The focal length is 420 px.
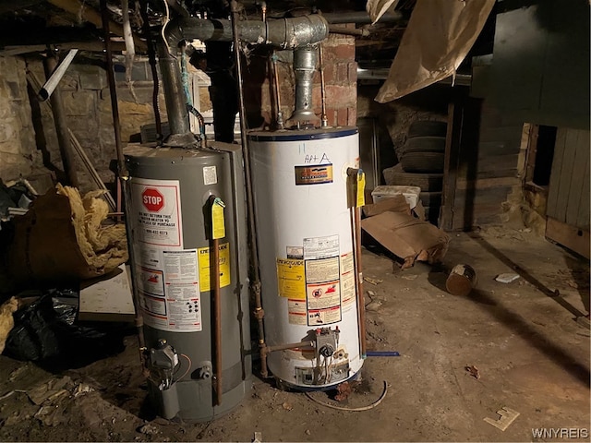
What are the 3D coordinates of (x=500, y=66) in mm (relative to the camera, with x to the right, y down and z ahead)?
(581, -437, 1180)

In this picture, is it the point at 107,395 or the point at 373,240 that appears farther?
the point at 373,240

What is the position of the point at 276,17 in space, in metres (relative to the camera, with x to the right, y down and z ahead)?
(-0.09, -0.99, 2.03)

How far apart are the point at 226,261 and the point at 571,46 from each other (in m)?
1.22

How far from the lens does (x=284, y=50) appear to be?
180 centimetres

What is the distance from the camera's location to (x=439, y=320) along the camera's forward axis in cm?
242

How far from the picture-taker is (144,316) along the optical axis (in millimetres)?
1658

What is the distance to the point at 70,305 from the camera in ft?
7.48

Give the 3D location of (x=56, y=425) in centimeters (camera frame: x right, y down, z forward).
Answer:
(-95, 81, 167)

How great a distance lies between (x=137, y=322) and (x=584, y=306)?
2559 millimetres

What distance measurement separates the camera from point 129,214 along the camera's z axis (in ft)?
5.07

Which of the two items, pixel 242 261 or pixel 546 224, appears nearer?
pixel 242 261

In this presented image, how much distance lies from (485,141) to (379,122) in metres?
1.65

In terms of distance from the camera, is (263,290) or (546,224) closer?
(263,290)

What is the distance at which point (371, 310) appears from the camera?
99.6 inches

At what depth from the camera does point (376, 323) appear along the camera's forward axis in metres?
2.39

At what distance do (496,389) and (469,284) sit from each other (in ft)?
3.25

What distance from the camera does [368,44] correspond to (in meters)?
3.54

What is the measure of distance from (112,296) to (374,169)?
364 centimetres

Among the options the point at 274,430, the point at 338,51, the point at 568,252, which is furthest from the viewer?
the point at 568,252

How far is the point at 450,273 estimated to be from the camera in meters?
2.87

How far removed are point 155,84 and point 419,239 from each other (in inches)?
96.2

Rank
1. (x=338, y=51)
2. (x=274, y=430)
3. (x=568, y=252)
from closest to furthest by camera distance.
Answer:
(x=274, y=430)
(x=338, y=51)
(x=568, y=252)
